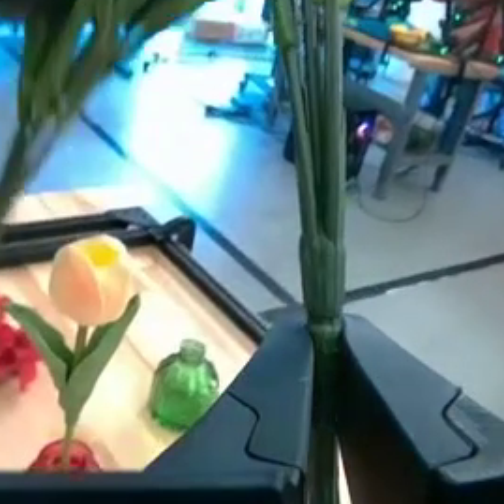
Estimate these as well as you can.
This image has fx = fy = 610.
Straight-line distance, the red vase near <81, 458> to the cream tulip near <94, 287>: 20.1 centimeters.
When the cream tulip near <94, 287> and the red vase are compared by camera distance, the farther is the red vase.
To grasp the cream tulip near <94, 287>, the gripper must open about 3.5 centimeters.
